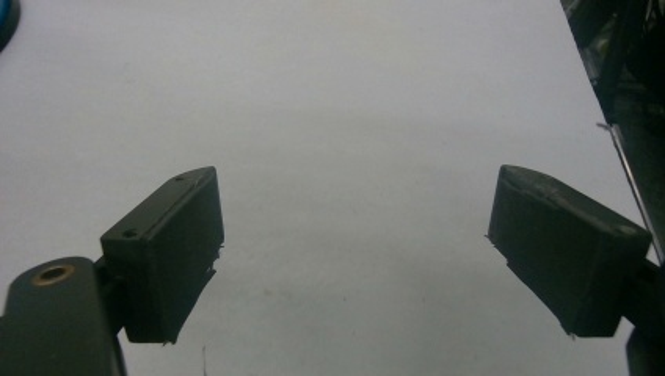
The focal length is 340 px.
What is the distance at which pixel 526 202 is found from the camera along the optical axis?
82mm

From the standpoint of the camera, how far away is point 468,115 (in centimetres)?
16.5

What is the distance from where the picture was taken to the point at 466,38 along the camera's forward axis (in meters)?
0.194

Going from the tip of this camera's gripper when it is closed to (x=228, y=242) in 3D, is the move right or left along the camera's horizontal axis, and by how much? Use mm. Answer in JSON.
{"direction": "left", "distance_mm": 49}

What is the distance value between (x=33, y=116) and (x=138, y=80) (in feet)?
0.165

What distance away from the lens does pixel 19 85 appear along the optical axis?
174mm

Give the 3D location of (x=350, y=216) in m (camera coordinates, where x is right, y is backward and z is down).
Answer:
(0.007, -0.137, 0.012)

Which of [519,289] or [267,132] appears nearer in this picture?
[519,289]

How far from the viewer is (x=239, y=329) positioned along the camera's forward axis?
0.115 metres

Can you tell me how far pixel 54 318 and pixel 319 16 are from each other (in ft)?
0.648

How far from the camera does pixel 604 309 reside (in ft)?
0.225

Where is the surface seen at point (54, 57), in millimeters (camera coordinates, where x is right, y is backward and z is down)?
(-152, -185, -71)

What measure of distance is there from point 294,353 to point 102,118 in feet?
0.463

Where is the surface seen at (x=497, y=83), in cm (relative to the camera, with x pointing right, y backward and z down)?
(8.6, -17.6, -5.4)

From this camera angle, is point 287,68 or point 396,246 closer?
point 396,246

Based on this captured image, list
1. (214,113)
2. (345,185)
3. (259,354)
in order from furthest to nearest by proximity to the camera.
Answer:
(214,113) > (345,185) > (259,354)

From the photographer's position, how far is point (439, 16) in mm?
204

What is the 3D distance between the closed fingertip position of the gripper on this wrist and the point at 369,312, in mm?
38

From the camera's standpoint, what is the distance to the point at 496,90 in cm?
17.4

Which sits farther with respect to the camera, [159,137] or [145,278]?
[159,137]

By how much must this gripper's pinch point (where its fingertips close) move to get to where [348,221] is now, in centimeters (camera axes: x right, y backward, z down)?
(-0.2, -2.4, 0.7)

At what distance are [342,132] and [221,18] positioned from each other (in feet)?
0.369

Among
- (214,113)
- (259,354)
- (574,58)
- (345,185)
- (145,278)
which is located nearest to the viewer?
(145,278)

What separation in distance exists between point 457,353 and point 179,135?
0.144 metres

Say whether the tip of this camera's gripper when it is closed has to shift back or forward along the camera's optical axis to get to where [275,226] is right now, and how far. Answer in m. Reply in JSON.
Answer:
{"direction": "forward", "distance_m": 0.022}

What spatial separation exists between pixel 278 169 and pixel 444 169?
0.072m

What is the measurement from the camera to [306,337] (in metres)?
0.114
